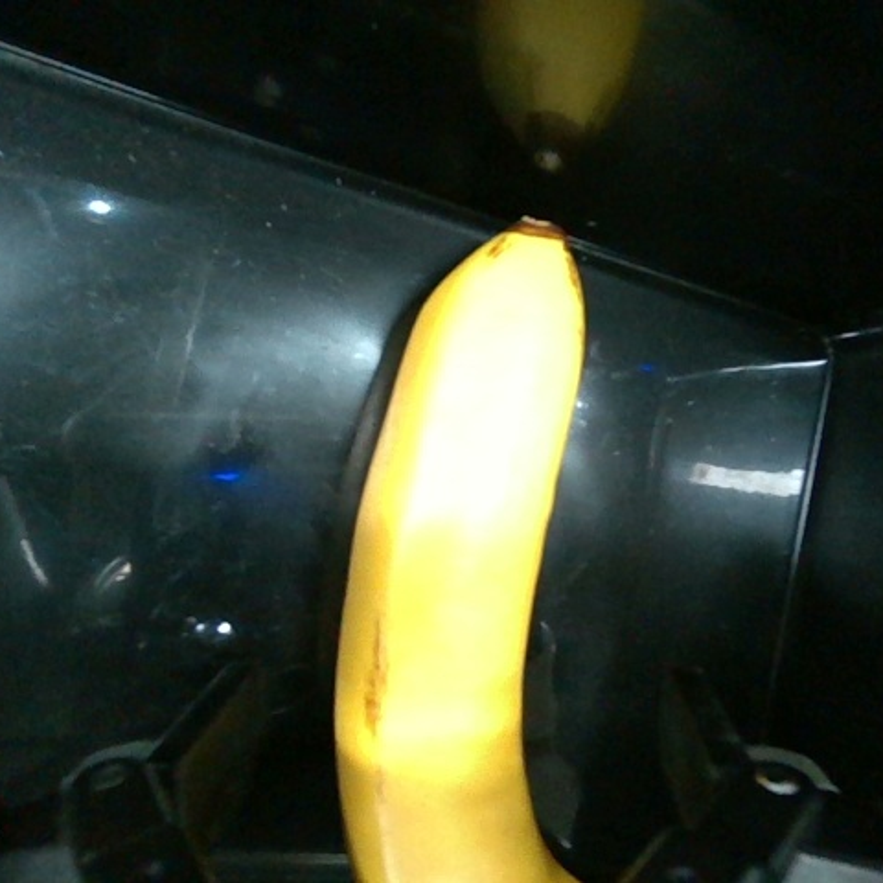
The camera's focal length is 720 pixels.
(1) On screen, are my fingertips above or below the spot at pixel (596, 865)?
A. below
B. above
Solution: B
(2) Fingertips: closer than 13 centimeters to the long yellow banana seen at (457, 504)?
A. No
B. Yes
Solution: B
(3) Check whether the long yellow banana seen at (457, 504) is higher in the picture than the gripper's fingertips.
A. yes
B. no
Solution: A
